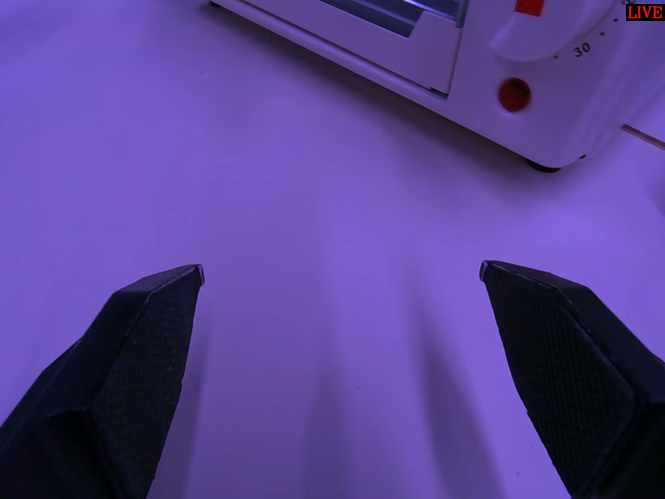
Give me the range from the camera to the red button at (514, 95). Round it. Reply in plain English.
The red button at (514, 95) sits about 0.17m away.
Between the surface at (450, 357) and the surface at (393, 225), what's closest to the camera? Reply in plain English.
The surface at (450, 357) is nearer the lens.
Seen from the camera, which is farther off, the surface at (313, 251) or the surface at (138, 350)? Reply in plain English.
The more distant is the surface at (313, 251).
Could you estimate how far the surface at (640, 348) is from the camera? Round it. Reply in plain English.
Close to 0.06m.
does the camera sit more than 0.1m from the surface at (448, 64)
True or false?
true
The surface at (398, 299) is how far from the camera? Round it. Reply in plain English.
Approximately 0.16m.
